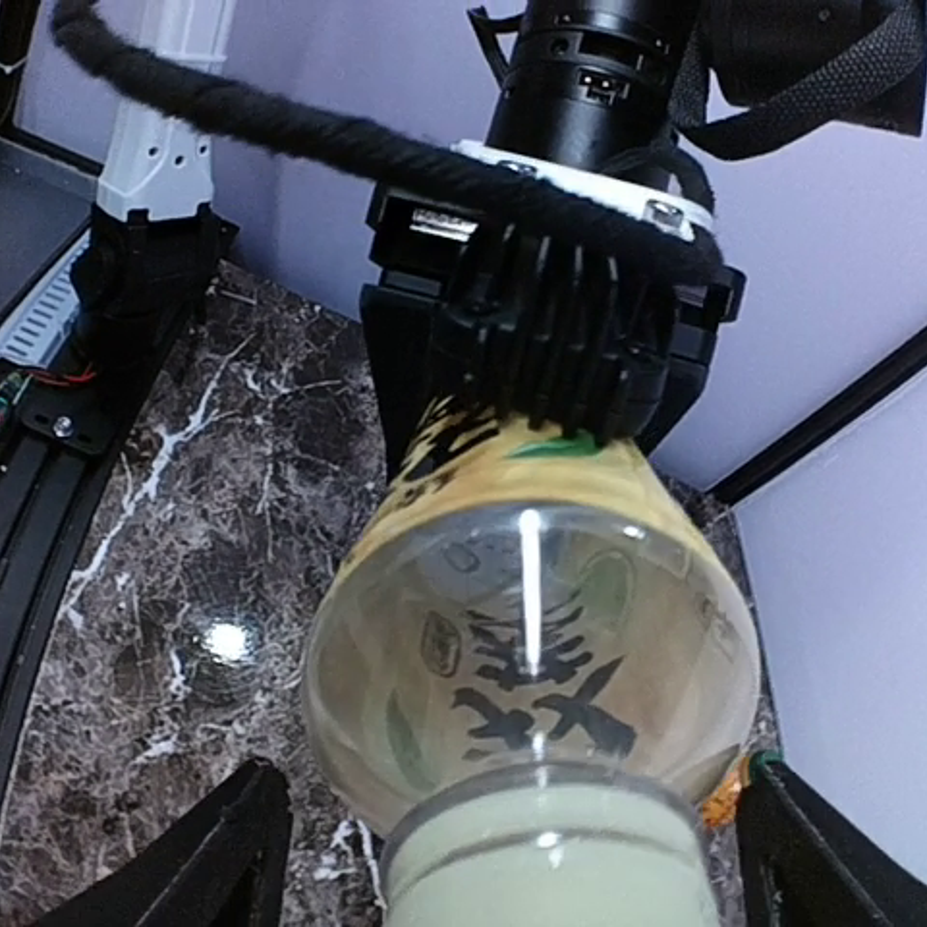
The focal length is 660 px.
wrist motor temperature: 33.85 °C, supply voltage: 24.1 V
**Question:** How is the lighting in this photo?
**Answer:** Bright, with some glare spots

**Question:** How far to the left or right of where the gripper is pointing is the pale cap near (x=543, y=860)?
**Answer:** Right: 0.2 centimetres

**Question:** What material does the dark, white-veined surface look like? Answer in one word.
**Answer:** Marble

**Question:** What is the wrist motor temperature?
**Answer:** 33.85 °C

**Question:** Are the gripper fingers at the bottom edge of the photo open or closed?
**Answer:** The gripper is open, with its two dark fingers spread apart.

